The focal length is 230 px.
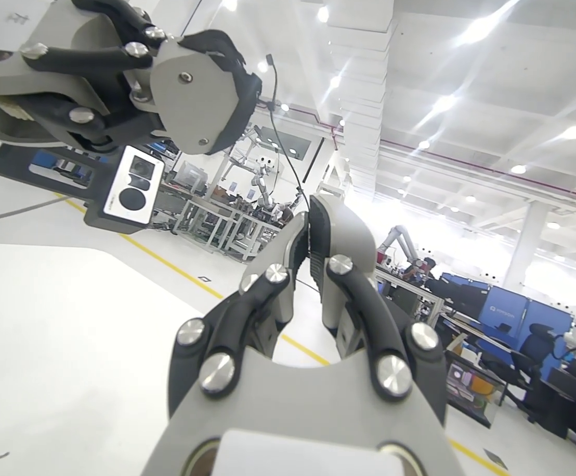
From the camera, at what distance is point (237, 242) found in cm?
436.4

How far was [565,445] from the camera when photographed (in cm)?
251.4

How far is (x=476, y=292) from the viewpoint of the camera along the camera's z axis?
102.85 inches

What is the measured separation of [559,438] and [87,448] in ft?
14.864

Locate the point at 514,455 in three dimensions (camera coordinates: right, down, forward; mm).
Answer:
(1853, 1751, 1951)

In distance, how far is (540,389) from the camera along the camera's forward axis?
2779 millimetres

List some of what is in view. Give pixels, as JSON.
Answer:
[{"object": "thin black zip tie", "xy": [283, 152]}]

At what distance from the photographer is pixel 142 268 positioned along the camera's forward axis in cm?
243.1

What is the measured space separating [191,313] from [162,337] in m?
0.126

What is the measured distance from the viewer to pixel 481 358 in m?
2.682

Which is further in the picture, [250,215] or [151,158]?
[250,215]

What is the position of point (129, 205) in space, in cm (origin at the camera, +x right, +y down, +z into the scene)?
(-12.2, -2.6, 18.9)

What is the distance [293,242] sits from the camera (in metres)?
0.101

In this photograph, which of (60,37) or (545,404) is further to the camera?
(545,404)

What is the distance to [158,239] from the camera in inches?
135.48

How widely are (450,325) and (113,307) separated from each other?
3.358 m

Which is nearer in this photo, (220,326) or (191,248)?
(220,326)

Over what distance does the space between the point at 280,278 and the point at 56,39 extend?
135 millimetres
